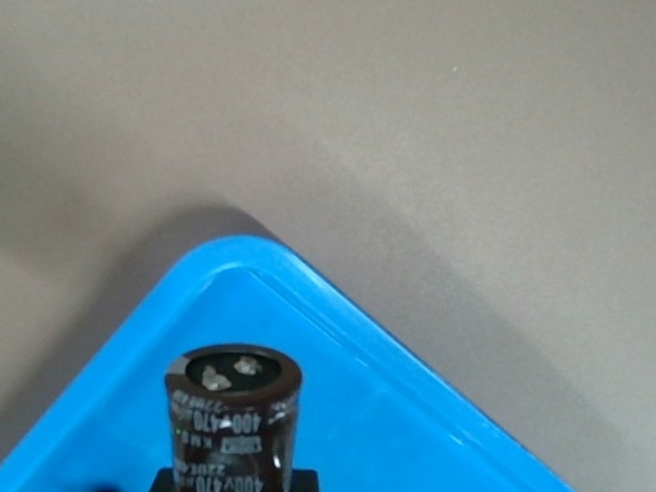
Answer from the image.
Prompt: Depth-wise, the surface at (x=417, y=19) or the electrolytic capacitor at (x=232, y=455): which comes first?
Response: the electrolytic capacitor at (x=232, y=455)

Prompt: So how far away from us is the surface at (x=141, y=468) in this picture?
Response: about 30.0 cm

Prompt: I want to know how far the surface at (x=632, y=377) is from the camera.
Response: about 35.6 cm

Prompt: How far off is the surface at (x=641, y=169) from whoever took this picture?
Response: about 31.4 cm

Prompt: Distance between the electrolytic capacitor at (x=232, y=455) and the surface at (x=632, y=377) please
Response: about 31.2 cm

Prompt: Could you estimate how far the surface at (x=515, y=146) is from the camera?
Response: about 29.5 cm

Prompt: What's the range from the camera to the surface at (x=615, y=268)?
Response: about 32.9 cm

